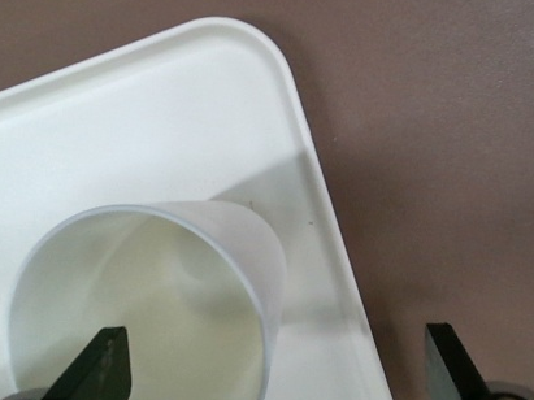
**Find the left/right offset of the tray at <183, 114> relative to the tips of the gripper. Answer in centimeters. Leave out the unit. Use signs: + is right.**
-4.2

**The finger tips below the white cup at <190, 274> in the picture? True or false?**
True.

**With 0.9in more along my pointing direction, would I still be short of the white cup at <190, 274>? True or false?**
True.

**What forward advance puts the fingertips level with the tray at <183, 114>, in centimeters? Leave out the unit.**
5.7

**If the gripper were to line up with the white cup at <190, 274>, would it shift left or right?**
left

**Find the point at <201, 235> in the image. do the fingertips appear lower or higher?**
Lower.

